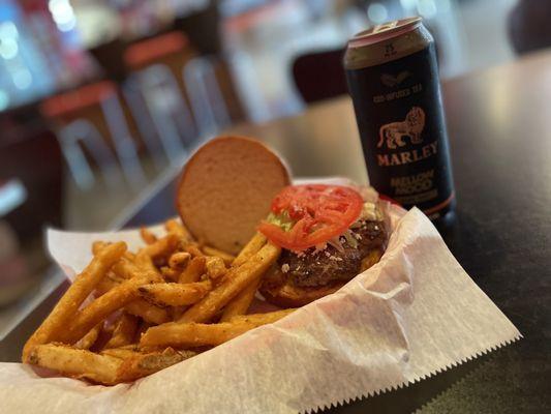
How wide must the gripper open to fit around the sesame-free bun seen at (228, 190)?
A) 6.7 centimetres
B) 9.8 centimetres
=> B) 9.8 centimetres
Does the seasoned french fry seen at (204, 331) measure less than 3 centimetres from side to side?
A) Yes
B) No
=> A) Yes
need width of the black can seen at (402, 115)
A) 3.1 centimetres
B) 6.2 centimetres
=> B) 6.2 centimetres
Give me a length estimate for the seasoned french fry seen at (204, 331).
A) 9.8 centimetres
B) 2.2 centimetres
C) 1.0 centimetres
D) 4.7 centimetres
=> A) 9.8 centimetres
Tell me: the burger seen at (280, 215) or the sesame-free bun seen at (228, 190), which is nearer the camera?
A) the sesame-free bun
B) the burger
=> B) the burger
